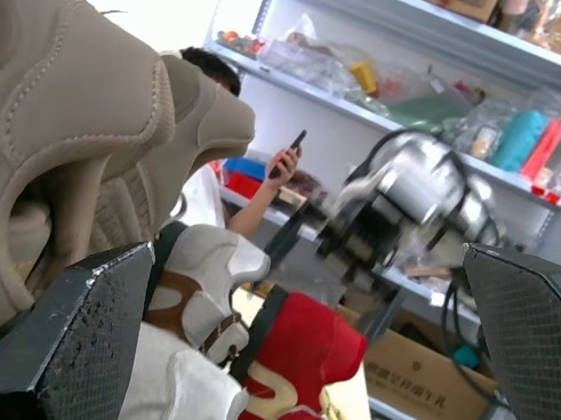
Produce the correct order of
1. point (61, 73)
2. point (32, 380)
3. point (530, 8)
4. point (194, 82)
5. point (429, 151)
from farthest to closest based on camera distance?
point (530, 8) → point (429, 151) → point (194, 82) → point (61, 73) → point (32, 380)

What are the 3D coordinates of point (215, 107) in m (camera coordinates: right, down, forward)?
(-0.035, -0.055, 0.244)

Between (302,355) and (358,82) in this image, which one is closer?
(302,355)

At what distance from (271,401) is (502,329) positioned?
0.20 meters

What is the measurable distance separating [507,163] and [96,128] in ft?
4.77

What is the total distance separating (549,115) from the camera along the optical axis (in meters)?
1.44

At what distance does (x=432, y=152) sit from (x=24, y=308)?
29.8cm

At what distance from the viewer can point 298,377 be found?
25.8 centimetres

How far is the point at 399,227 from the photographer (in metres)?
0.32

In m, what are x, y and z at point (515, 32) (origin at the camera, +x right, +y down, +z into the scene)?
(0.702, -0.529, 1.370)

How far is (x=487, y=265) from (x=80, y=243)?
0.10 metres

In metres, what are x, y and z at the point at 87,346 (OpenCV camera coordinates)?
(-0.030, 0.021, 0.067)

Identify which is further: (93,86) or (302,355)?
(302,355)

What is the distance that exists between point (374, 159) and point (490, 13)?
4.166 feet

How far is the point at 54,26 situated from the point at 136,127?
0.03 meters

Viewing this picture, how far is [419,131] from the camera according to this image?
1.144 feet

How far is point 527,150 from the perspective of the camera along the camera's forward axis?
4.483 ft

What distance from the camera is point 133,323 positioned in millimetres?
88

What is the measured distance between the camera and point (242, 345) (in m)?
0.25

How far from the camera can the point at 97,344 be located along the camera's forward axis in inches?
2.79

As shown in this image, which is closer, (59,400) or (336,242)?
(59,400)

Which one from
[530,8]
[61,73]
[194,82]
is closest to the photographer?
[61,73]

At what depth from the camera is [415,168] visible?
12.48 inches
